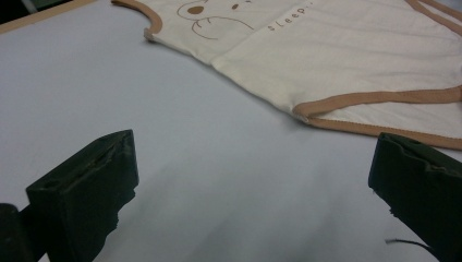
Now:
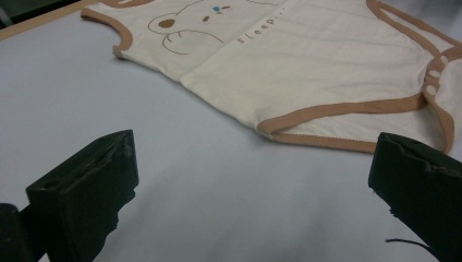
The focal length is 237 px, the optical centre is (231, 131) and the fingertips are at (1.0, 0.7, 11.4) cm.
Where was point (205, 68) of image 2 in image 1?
[236, 53]
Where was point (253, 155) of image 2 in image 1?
[283, 141]
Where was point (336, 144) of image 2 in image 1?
[374, 131]
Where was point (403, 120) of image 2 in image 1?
[446, 111]
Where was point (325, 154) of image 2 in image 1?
[362, 141]
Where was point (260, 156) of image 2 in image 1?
[292, 142]
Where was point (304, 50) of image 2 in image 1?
[337, 39]
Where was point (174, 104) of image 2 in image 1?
[206, 86]
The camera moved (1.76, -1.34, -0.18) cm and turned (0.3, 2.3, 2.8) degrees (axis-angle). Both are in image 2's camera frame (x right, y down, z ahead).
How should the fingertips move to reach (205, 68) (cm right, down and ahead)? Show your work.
Same point in image 1: (236, 53)
Lens distortion: small
Without the rotation = (236, 53) rotated by (-0.3, -2.3, -2.8) degrees = (223, 54)
Parallax in x = 223 − 205 = 18 px
Pixels from centre = 223 − 231 = -8 px
Depth = (focal length × move right − pixels from centre × move ahead) ÷ parallax = (237 × 1.76 − (-8) × (-0.18)) ÷ 18 = (417.12 − 1.44) ÷ 18 = 415.68 ÷ 18 = 23.1 cm
Right of the camera = (x − centre x) × depth ÷ focal length = (205 − 231) × 23.1 ÷ 237 = -2.5 cm
Down from the camera = (y − centre y) × depth ÷ focal length = (68 − 131) × 23.1 ÷ 237 = -6.1 cm
From the fingertips = (right, down, depth) − fingertips = (-2.5, -6.1, 23.1) − (1.0, 0.7, 11.4) = (-3.5, -6.8, 11.7) cm
Between the fingers? no
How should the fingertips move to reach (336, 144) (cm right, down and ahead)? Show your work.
Same point in image 1: (374, 131)
Lens distortion: small
Without the rotation = (374, 131) rotated by (-0.3, -2.3, -2.8) degrees = (361, 126)
Parallax in x = 361 − 336 = 25 px
Pixels from centre = 361 − 231 = 130 px
Depth = (focal length × move right − pixels from centre × move ahead) ÷ parallax = (237 × 1.76 − 130 × (-0.18)) ÷ 25 = (417.12 − (-23.4)) ÷ 25 = 440.52 ÷ 25 = 17.6 cm
Right of the camera = (x − centre x) × depth ÷ focal length = (336 − 231) × 17.6 ÷ 237 = 7.8 cm
Down from the camera = (y − centre y) × depth ÷ focal length = (144 − 131) × 17.6 ÷ 237 = 1.0 cm
From the fingertips = (right, down, depth) − fingertips = (7.8, 1.0, 17.6) − (1.0, 0.7, 11.4) = (6.8, 0.3, 6.2) cm
Between the fingers? no
